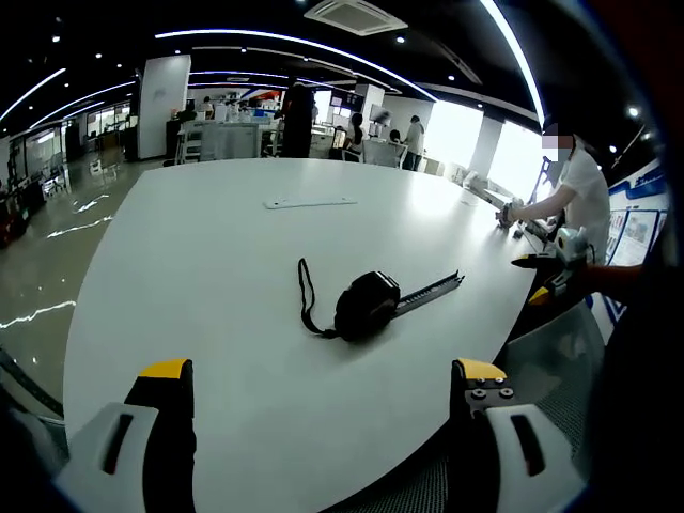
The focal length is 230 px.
Operator: depth from camera for the spot at pixel [376, 168]
A rough figure will do.
Robot: From where the picture was taken, the spot at pixel [376, 168] is about 131 cm away.
Operator: Is it the tape measure seen at [366, 305] or the spot at pixel [304, 280] that's closer to the camera?
Robot: Weighing the tape measure seen at [366, 305] against the spot at pixel [304, 280] for camera distance, the nearer is the tape measure seen at [366, 305].
Operator: How far is the spot at pixel [151, 176] from me, looking through this camera? A rough figure will do.
Robot: The depth of the spot at pixel [151, 176] is 65 cm.
Operator: Quick one: depth of the spot at pixel [453, 276]? A rough figure will do.
Robot: The camera sees the spot at pixel [453, 276] at a depth of 44 cm.
Operator: Depth comparison between the spot at pixel [188, 156] and the spot at pixel [255, 118]: which is farther?
Robot: Comparing the spot at pixel [188, 156] with the spot at pixel [255, 118], the object at greater depth is the spot at pixel [255, 118].
